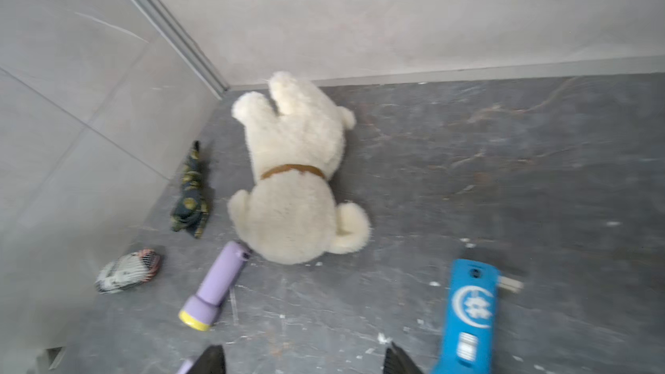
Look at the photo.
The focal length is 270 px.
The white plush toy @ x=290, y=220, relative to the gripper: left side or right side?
Left.
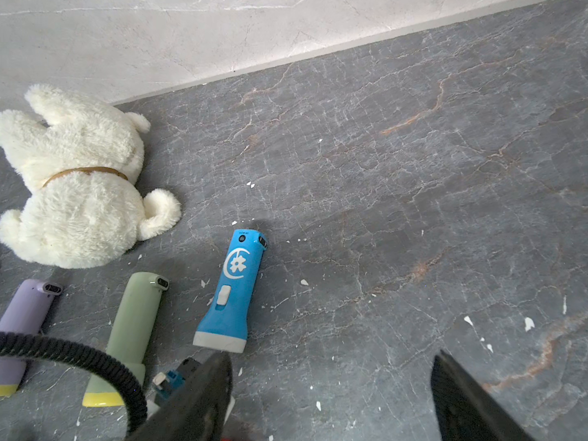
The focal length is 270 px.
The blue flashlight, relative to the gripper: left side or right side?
Left.
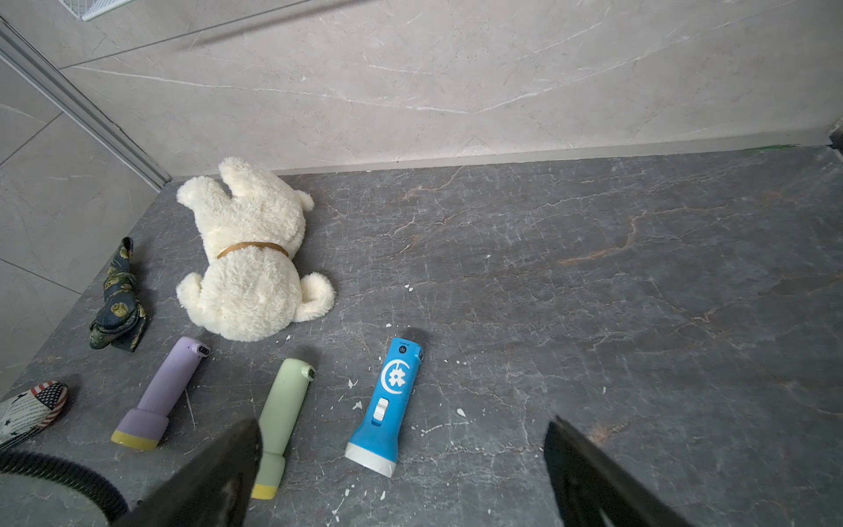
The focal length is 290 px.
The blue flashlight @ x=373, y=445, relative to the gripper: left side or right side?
Left.
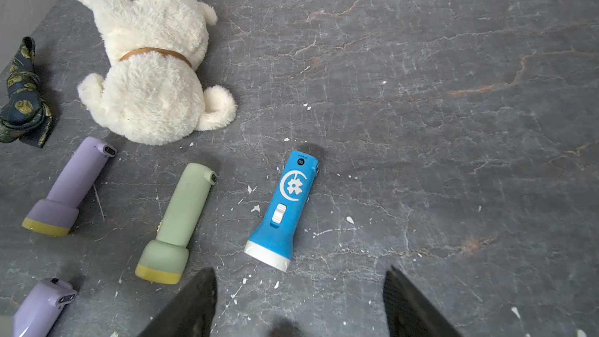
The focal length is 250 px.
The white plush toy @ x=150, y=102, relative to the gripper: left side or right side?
Left.
